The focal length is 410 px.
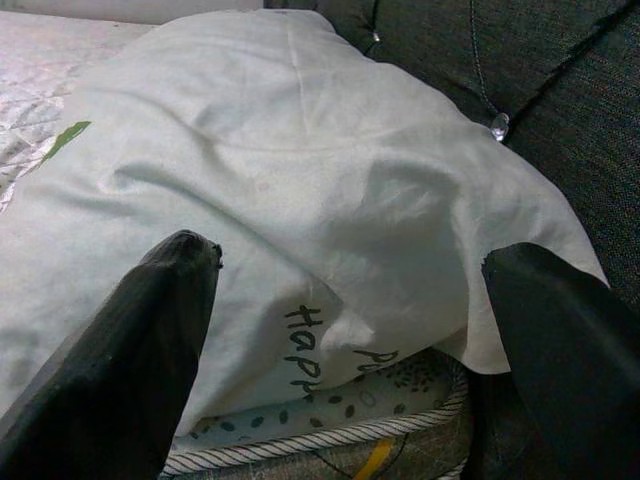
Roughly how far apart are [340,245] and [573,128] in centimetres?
13.4

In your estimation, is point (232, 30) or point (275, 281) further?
point (232, 30)

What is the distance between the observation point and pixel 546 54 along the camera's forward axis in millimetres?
217

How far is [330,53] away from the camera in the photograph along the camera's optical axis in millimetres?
323

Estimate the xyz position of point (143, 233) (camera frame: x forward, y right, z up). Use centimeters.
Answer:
(19.8, -8.7, 0.1)

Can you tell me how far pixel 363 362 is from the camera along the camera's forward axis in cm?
23.2

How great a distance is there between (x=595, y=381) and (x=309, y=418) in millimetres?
226

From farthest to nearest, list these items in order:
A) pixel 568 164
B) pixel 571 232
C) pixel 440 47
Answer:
pixel 440 47 → pixel 568 164 → pixel 571 232

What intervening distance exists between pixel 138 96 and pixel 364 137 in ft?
0.528

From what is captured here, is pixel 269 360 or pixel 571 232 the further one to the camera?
pixel 269 360

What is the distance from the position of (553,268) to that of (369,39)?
1.486 feet

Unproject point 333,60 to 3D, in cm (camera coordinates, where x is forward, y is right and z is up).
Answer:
(30.3, 0.8, 13.0)

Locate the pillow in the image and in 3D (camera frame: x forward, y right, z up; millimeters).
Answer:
(300, 179), at (189, -10, 26)

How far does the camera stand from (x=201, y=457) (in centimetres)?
22.7

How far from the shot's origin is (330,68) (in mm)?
275

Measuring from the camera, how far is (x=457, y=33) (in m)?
0.303

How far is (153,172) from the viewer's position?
204 millimetres

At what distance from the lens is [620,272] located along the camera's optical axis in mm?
187
